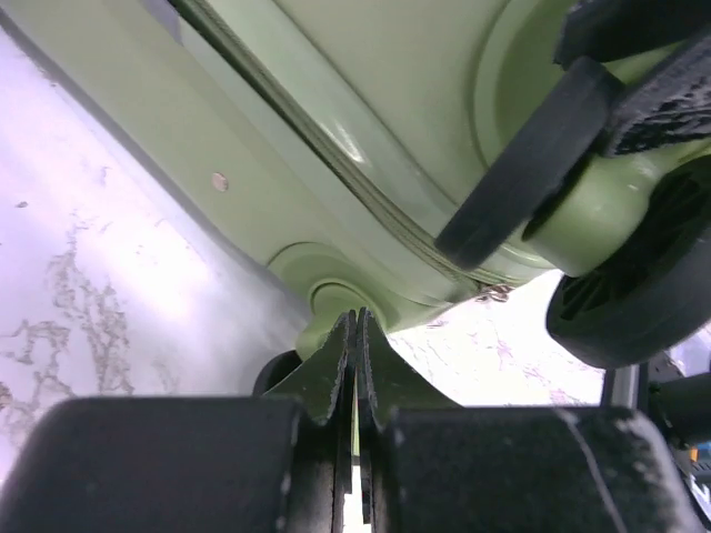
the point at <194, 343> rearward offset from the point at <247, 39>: 0.073 meters
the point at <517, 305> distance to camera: 0.398 meters
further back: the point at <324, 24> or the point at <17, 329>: the point at <17, 329>
